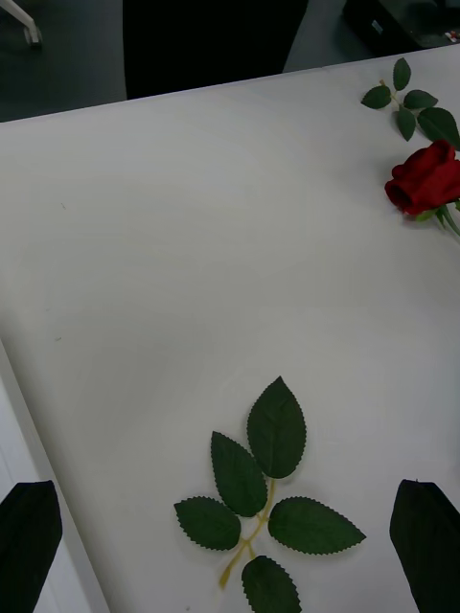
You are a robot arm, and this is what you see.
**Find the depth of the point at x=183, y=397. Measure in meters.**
0.279

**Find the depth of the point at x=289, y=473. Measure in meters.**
0.259

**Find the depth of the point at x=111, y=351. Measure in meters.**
0.281

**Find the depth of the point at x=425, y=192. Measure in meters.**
0.390

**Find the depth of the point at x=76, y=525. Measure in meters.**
0.230

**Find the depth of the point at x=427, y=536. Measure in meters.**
0.086

